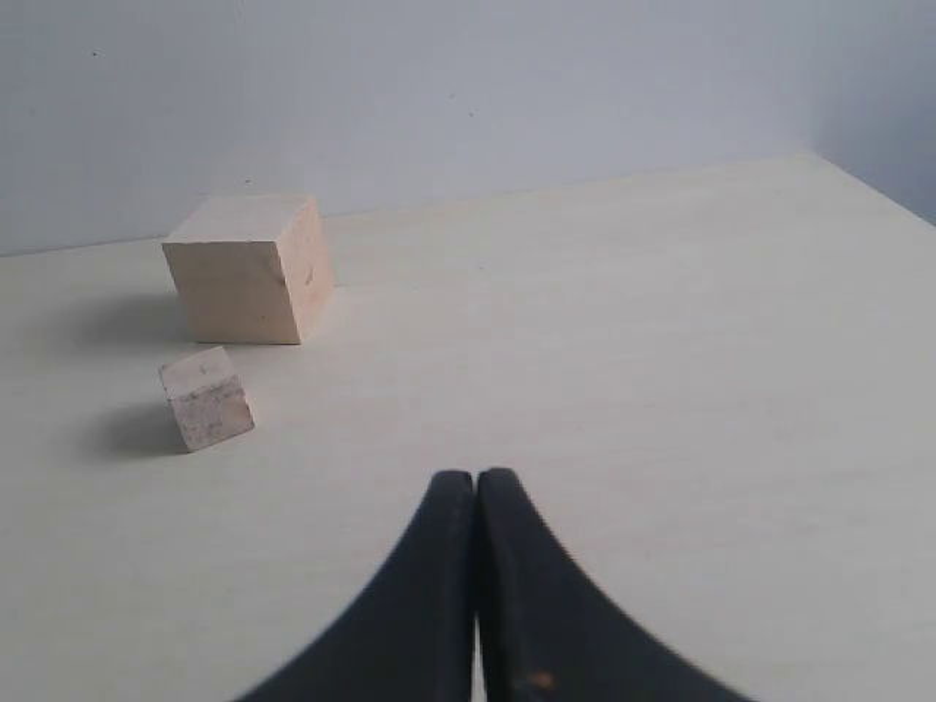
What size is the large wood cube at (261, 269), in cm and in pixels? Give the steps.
True span ~ 11.0 cm
Endpoints: (170, 269), (329, 269)
Span in pixels = 329 - 170 = 159 px
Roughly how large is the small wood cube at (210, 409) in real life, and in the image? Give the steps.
True span ~ 5.2 cm
Endpoints: (190, 356), (223, 440)
Span in pixels = sqrt((223 - 190)**2 + (440 - 356)**2) = 90 px
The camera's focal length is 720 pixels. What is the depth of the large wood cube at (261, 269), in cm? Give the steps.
Distance from the camera = focal length * true span / span in pixels = 720 * 11.0 / 159 = 49.8 cm
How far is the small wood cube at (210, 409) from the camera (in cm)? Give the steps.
Distance from the camera = focal length * true span / span in pixels = 720 * 5.2 / 90 = 41.6 cm
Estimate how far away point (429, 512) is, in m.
0.10
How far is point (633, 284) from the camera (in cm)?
52.3
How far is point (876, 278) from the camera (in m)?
0.51
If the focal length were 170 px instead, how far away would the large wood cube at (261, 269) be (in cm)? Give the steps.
Distance from the camera = focal length * true span / span in pixels = 170 * 11.0 / 159 = 11.8 cm
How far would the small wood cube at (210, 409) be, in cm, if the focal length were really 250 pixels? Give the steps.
Distance from the camera = focal length * true span / span in pixels = 250 * 5.2 / 90 = 14.4 cm
